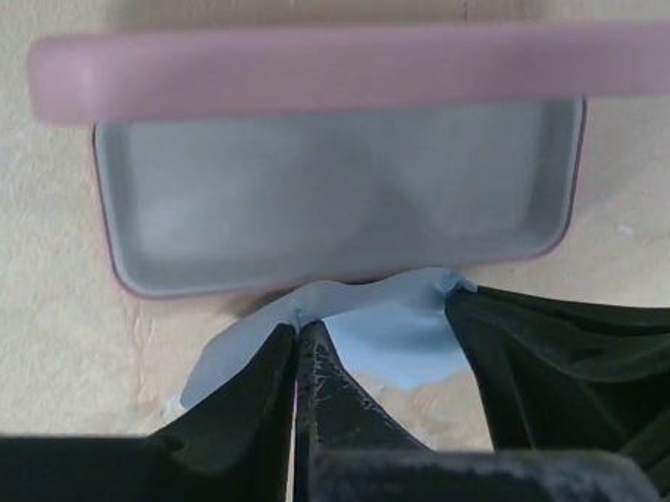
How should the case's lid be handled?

Move it gently by its edge so the hinge isn't strained.

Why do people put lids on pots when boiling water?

A lid traps heat, so the water boils faster.

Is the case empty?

Yes, there is nothing inside the case.

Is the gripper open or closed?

Open, with its fingers apart.

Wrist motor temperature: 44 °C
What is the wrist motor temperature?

44 °C.

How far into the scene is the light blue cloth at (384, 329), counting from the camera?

Approximately 19.5 centimetres.

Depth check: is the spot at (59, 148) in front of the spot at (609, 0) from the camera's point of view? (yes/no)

Yes.

